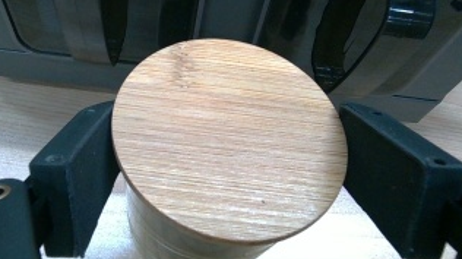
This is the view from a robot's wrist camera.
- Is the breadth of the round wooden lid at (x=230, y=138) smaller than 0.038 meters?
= No.
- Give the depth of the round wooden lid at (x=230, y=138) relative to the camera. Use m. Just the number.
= 0.07
